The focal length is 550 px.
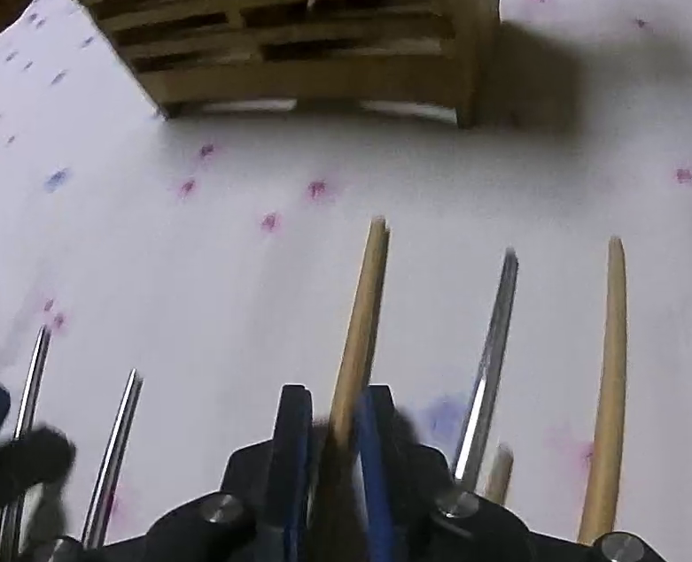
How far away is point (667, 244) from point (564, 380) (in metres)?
0.047

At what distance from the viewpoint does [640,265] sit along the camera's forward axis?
0.413 feet

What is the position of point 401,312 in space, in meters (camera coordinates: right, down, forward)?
(0.014, 0.008, 0.141)

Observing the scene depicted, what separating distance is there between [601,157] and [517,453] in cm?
8.9

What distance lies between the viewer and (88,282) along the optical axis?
0.184 m

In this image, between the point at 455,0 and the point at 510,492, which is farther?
the point at 455,0

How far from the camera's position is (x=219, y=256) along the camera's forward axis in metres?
0.171

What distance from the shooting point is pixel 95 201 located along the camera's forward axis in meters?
0.209

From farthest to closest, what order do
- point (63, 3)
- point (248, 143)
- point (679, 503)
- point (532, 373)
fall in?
1. point (63, 3)
2. point (248, 143)
3. point (532, 373)
4. point (679, 503)

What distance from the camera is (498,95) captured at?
172 millimetres

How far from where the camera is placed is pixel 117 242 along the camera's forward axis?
0.191 meters

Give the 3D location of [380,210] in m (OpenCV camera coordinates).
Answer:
(0.010, -0.021, 0.161)

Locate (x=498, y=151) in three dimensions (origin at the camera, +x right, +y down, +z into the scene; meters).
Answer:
(0.047, -0.039, 0.160)

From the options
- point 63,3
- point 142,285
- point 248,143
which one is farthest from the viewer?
point 63,3

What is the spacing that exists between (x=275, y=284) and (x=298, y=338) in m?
0.020

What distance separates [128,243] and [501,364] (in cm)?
13.6

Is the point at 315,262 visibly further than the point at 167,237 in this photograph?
No

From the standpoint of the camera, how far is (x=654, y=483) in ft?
0.323

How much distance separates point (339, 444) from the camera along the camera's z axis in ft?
0.410

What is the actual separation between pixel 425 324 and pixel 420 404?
21 mm

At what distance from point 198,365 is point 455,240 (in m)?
0.080

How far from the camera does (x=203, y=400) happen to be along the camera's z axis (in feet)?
0.473
